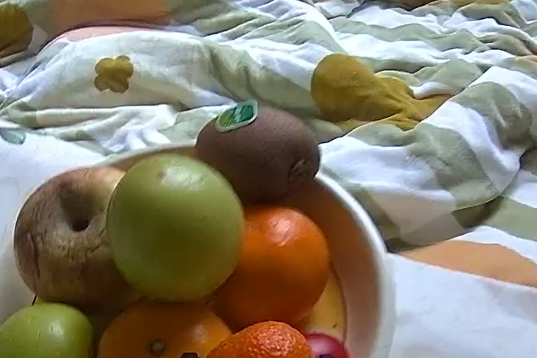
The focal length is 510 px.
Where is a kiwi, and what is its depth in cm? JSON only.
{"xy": [268, 154], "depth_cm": 21.9}
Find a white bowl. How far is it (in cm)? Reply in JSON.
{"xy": [359, 252], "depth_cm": 22.8}
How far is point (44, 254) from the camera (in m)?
0.201
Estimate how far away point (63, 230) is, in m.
0.208
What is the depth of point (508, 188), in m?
0.540
